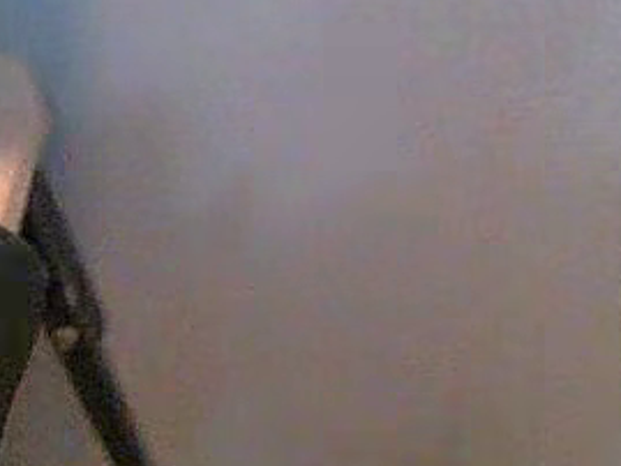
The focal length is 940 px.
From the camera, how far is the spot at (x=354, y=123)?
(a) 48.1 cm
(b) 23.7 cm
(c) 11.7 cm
a
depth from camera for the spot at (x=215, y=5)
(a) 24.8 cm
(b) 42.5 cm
b
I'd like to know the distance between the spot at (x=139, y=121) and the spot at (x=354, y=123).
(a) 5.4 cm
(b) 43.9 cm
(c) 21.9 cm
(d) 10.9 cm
d
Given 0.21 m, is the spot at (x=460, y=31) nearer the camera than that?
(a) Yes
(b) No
b
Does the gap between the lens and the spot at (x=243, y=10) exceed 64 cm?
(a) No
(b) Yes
a
